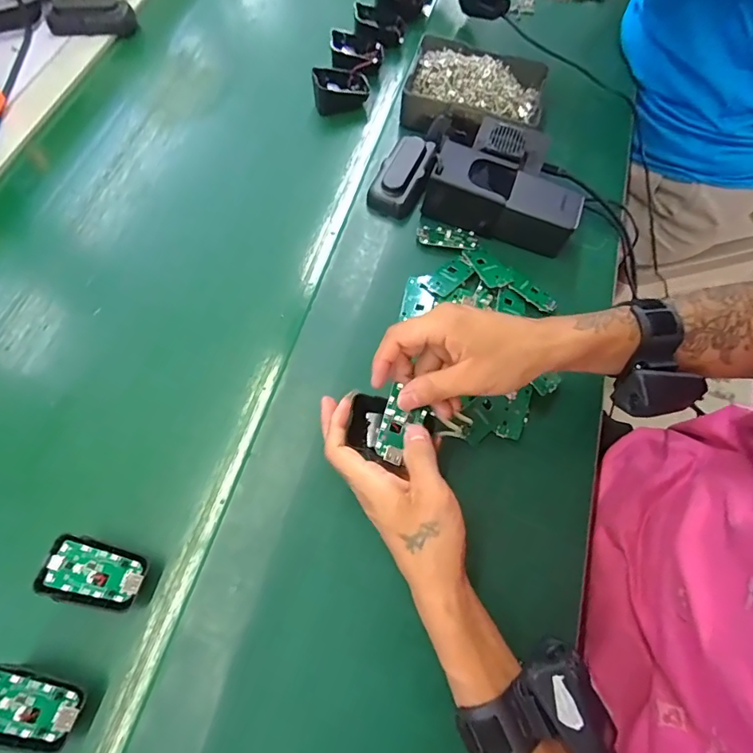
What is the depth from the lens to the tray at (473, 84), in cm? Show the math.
Edge pixels: (405, 84), (543, 84)
Physical size across the line of sight ≈ 16.6 cm
Apparent size = 543 − 405 = 138 px
Focal length ≈ 470 px
Depth = focal length × physical size ÷ apparent size = 470 × 16.6 ÷ 138 = 56.5 cm
